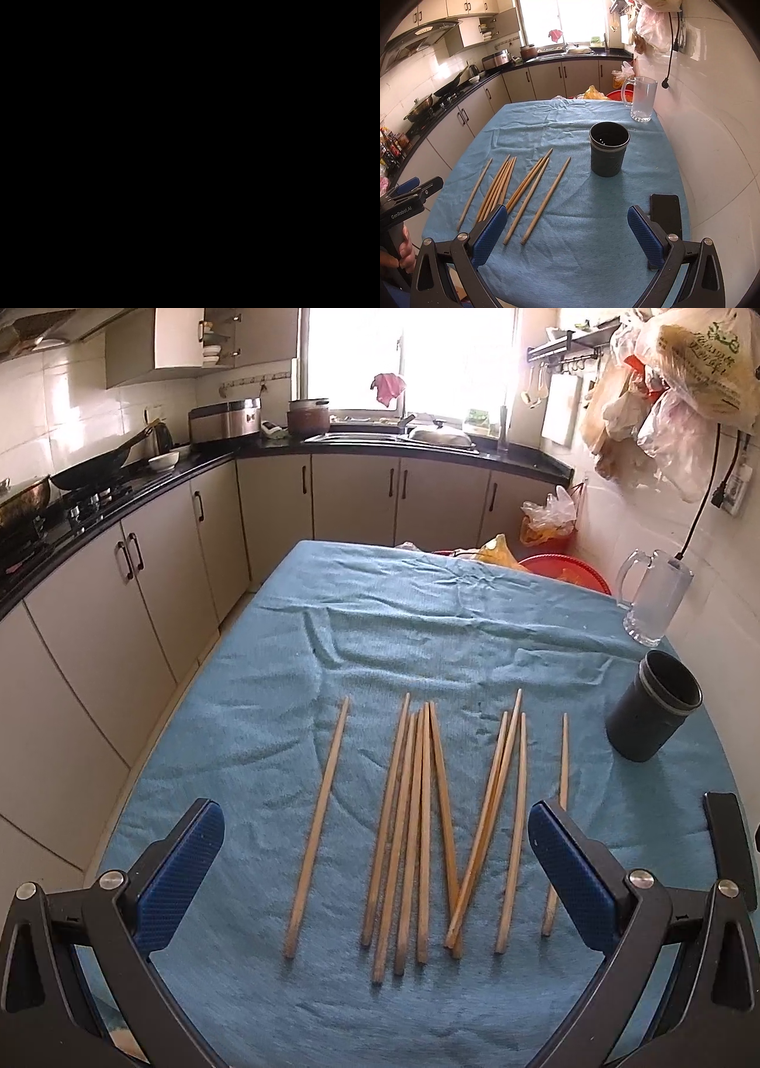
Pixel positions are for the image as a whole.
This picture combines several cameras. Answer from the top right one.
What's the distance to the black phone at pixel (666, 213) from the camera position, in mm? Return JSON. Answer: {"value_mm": 236}
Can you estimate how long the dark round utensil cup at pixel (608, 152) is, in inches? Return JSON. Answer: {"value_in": 4.8}
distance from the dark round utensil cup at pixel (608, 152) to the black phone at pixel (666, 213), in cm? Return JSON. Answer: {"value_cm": 18.0}
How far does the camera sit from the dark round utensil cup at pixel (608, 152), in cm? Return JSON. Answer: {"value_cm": 25.8}
